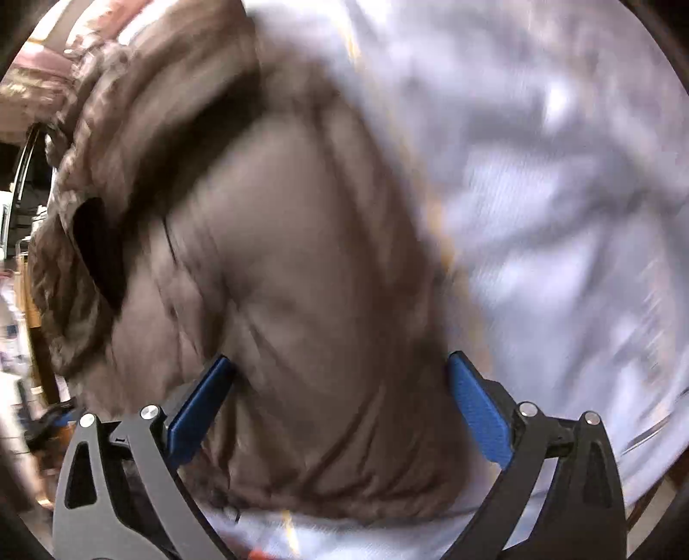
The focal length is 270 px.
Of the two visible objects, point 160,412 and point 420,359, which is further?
point 420,359

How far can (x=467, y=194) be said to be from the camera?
0.11 meters

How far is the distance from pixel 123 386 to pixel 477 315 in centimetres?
23.3

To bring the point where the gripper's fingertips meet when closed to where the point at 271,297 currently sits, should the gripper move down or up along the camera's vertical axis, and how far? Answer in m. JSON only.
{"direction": "up", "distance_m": 0.030}

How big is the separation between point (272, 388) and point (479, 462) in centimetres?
11.5

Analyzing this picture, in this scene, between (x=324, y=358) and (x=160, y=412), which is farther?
(x=324, y=358)

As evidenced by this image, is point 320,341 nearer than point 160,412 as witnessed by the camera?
No

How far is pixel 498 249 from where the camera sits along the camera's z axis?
10.5 centimetres

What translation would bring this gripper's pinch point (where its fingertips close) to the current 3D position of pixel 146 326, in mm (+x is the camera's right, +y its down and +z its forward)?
(-126, -8, 5)

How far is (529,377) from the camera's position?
0.10 m

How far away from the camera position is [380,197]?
11.3 centimetres

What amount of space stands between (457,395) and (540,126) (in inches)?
5.71

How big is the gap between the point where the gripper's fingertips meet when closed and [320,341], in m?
0.03

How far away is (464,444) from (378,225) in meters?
0.12

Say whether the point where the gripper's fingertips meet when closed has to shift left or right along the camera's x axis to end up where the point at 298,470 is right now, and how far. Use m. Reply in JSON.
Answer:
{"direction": "left", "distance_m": 0.023}

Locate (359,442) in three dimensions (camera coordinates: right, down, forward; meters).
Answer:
(0.009, 0.075, 0.107)

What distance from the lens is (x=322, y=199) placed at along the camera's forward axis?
0.353 ft

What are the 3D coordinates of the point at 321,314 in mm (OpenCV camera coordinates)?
(-8, 13, 107)

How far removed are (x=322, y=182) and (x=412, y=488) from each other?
156 mm

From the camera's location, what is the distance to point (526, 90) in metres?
0.10

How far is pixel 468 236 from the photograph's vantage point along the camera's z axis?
0.359 feet

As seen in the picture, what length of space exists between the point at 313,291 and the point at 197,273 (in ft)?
0.20

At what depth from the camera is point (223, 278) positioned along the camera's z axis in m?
0.12

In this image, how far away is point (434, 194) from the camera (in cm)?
11.5

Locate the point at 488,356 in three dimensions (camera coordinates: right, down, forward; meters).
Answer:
(0.067, 0.034, 0.104)
